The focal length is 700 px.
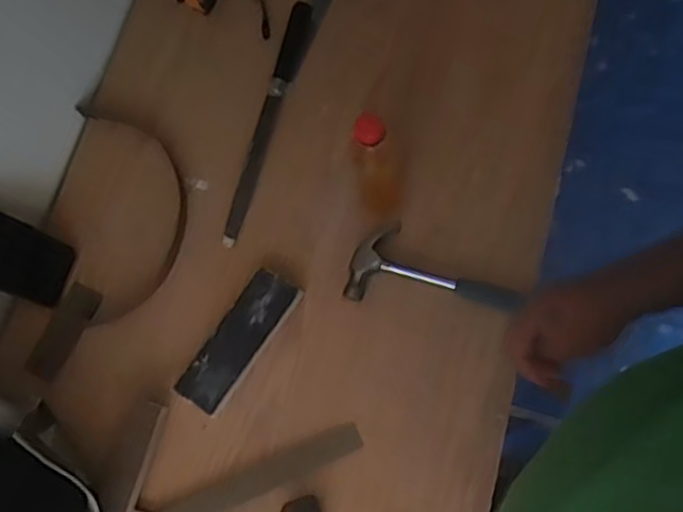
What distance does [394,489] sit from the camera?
0.750m

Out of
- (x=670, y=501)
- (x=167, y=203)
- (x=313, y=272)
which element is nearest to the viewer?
(x=670, y=501)

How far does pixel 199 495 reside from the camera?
77.2 cm

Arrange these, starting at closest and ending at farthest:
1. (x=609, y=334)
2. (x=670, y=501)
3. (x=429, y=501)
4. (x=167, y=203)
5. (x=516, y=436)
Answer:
(x=670, y=501) < (x=609, y=334) < (x=429, y=501) < (x=167, y=203) < (x=516, y=436)

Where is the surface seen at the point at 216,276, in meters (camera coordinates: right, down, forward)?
(-0.144, 0.026, 0.837)

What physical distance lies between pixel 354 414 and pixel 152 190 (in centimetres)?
38.1

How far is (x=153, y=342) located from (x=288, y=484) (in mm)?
222

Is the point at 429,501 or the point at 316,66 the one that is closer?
the point at 429,501

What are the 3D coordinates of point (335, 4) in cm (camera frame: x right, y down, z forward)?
(-0.5, -32.3, 93.6)

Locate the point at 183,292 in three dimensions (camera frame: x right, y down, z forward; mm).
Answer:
(-181, 44, 832)

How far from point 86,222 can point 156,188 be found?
0.101m

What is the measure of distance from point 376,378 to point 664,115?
990mm

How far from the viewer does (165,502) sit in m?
0.774

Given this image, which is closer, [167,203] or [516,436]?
[167,203]

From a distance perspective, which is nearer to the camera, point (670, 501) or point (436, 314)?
point (670, 501)

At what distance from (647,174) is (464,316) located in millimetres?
824

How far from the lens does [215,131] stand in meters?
0.900

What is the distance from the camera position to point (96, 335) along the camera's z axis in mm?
835

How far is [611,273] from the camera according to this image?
51.5 centimetres

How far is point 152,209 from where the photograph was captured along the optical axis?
0.910 metres

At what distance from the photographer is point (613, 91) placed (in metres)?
1.444

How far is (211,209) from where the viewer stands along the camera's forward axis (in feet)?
2.863

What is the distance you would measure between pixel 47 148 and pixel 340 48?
0.383 metres
